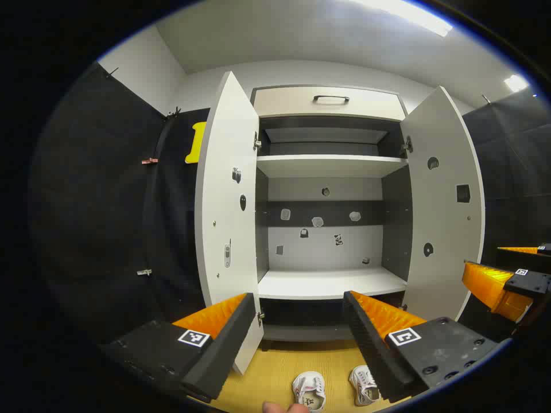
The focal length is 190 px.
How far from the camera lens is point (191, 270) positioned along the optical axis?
3.104 feet

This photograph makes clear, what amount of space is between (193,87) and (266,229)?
1.458m

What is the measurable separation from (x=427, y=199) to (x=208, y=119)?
1.764ft

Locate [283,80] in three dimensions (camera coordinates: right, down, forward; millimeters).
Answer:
(20, -1035, 1038)

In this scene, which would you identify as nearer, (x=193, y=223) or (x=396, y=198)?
(x=396, y=198)

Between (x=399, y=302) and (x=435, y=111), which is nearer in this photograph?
(x=435, y=111)

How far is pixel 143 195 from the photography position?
896mm

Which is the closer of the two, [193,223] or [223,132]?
[223,132]

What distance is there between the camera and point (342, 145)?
2.382 feet

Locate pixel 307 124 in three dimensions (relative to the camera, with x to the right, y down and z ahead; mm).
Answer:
(104, -325, 576)

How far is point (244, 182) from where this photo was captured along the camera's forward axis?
1.463ft

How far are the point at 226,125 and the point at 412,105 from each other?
148.0cm

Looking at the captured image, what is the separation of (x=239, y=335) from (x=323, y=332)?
55.2 centimetres

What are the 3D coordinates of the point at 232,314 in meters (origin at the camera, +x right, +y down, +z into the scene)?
(-0.034, 0.087, 0.108)

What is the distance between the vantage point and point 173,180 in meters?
0.986

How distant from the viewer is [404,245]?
1.560 feet

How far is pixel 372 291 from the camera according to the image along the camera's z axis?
1.403ft

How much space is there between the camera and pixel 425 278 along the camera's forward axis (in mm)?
318

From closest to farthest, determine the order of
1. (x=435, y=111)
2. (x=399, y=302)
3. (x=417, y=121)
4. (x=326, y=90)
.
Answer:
(x=435, y=111), (x=417, y=121), (x=399, y=302), (x=326, y=90)

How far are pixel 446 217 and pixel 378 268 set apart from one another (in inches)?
17.11

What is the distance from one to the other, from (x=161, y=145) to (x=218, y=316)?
1.277m

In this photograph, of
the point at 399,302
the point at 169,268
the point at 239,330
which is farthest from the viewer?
the point at 169,268

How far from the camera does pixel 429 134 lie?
0.315 m
